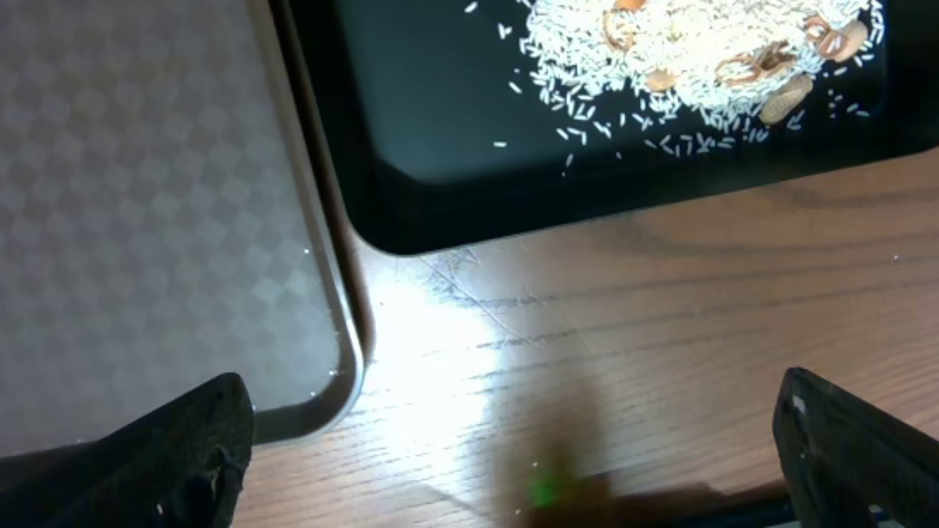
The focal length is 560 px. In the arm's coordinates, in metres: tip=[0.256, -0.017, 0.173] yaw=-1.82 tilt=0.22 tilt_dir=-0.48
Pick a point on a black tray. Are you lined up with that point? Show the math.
Black tray: pixel (407, 64)
Going straight down, the gripper lands at: (485, 210)
Gap right in the picture ≈ -0.036 m
Gap up in the picture ≈ 0.068 m
Picture right, in the arm's axes = (cos(yaw), sin(yaw)) = (cos(-1.82), sin(-1.82)) = (-0.247, -0.969)
Picture up, in the arm's axes = (-sin(yaw), cos(yaw)) = (0.969, -0.247)
Move = gap right * picture right + gap up * picture up = -0.036 * (-0.247, -0.969) + 0.068 * (0.969, -0.247) = (0.075, 0.018) m
Target = tip + move = (0.256, -0.017) + (0.075, 0.018) = (0.331, 0.001) m
Distance to move = sqrt(0.075^2 + 0.018^2) = 0.077 m
Lined up (within 0.02 m)? 0.077 >= 0.02, so no
